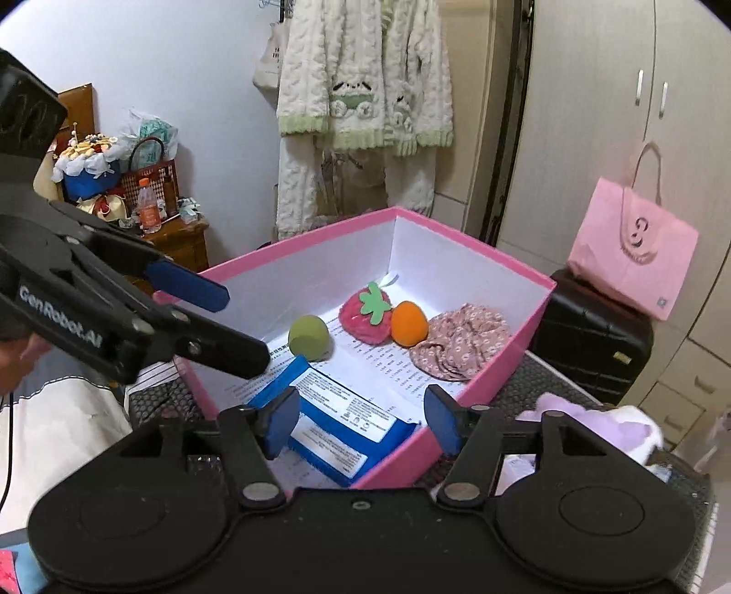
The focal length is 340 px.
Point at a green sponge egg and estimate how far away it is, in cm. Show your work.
Pixel: (309, 338)
Edge pixels: (288, 338), (332, 338)
Span in pixels = 332 - 288 = 44 px
Physical span ~ 4.3 cm
Distance = focal length * physical span / span in pixels = 340 * 4.3 / 44 = 33.2 cm
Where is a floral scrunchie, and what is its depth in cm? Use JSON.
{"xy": [459, 341], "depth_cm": 29.9}
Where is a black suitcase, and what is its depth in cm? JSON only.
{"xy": [594, 347], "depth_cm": 68.9}
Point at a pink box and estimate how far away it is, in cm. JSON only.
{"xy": [516, 338], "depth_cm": 22.6}
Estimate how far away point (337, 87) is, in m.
0.727
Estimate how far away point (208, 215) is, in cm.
129.9
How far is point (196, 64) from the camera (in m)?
0.897
